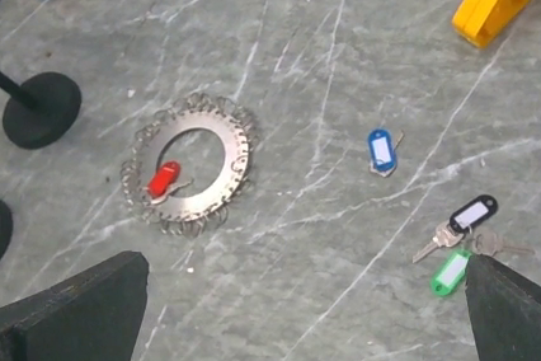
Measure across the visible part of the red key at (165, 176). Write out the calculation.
Real size ≈ 4.7 cm
Endpoints: (151, 196), (176, 162)
Size in the image = √((176 - 151)² + (196 - 162)²) = 42 px
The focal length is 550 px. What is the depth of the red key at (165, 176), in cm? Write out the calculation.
Depth = focal length · real size / size in the image = 550 · 4.7 / 42 = 61.5 cm
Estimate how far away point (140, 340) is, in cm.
55.8
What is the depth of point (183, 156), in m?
0.633
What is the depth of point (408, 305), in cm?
50.0
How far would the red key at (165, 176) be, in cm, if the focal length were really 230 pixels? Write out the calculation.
Depth = focal length · real size / size in the image = 230 · 4.7 / 42 = 25.7 cm
